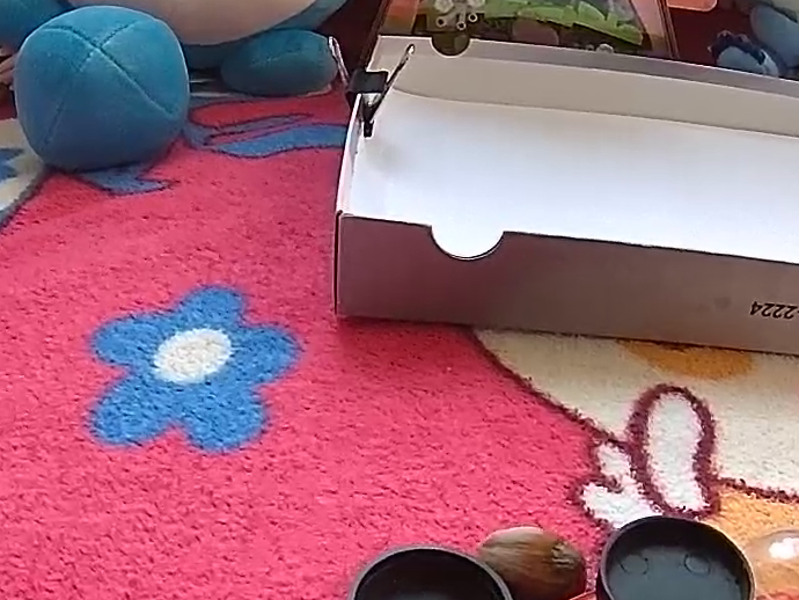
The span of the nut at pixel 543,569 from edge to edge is 16 mm.
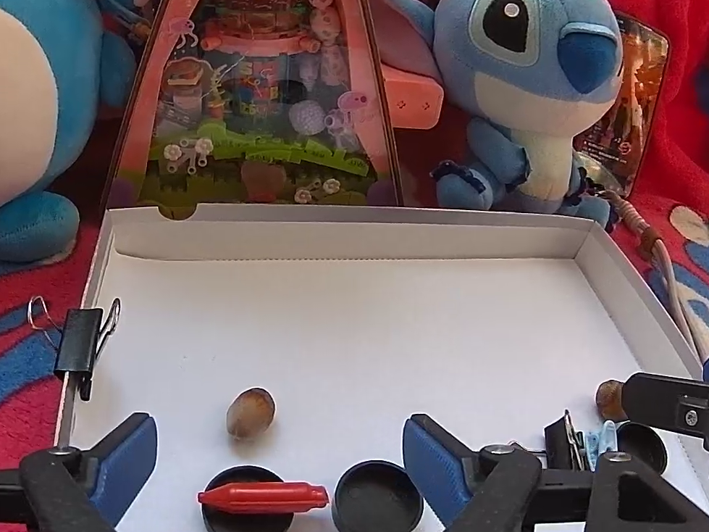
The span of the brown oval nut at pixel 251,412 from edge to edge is 23 mm.
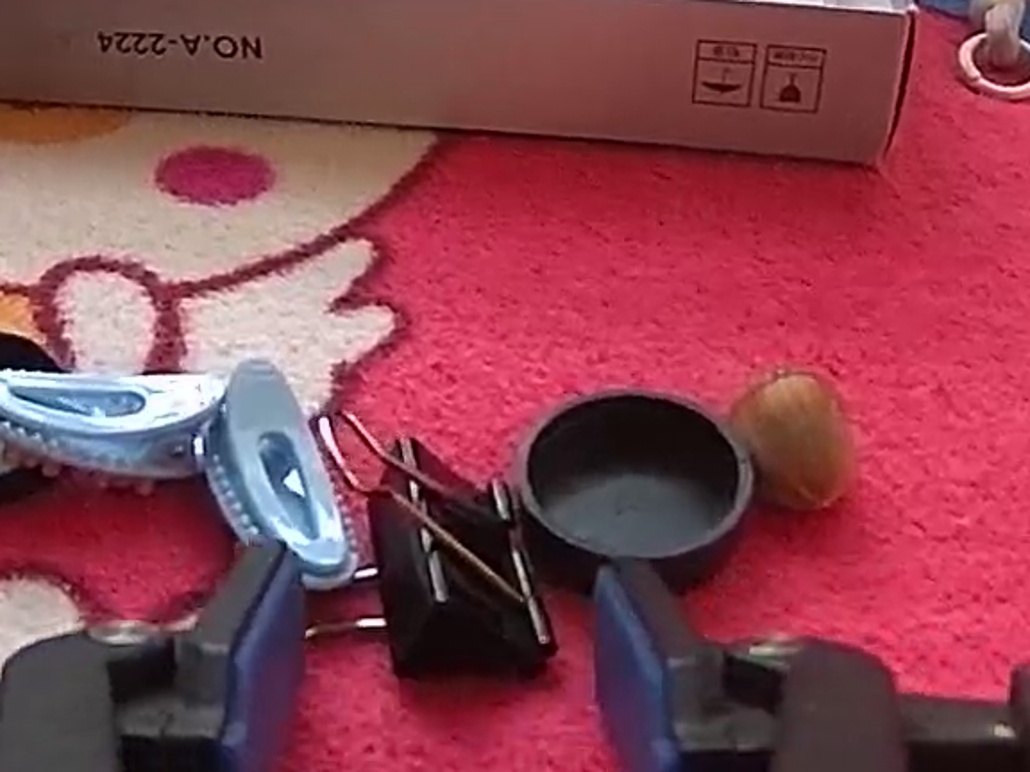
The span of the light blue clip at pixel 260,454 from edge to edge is 17 mm.
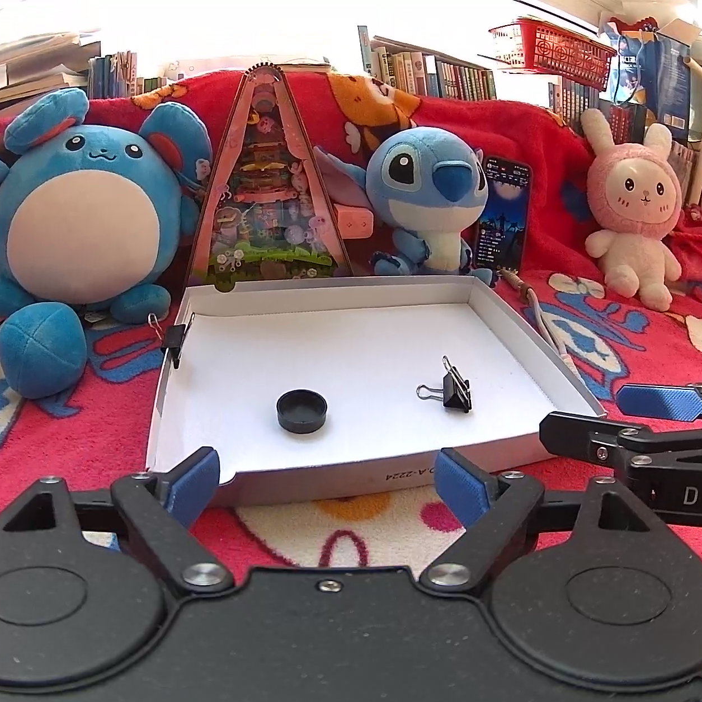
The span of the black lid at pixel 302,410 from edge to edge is 34 mm.
